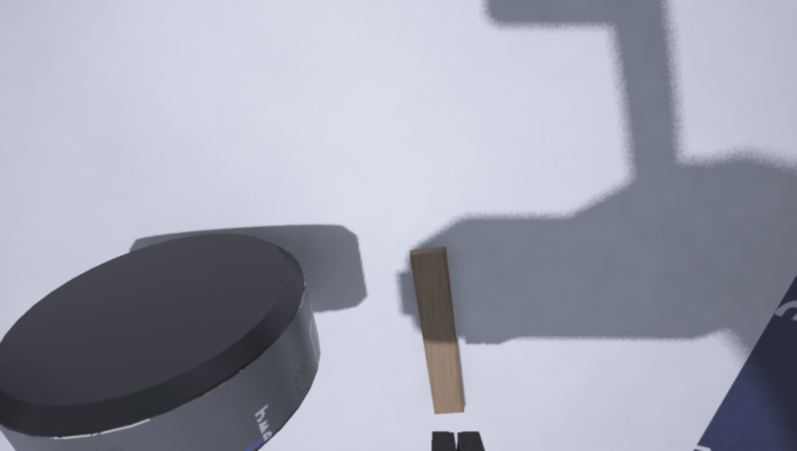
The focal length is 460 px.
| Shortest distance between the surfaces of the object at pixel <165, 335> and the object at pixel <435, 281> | 40 mm |
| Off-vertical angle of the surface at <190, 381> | 36 degrees |
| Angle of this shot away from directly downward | 28 degrees |
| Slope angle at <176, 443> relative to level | 24 degrees |
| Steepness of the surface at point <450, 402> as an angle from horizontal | 0 degrees |
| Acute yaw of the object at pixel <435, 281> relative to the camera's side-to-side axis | 82 degrees |
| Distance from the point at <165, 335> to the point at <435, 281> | 93 mm |
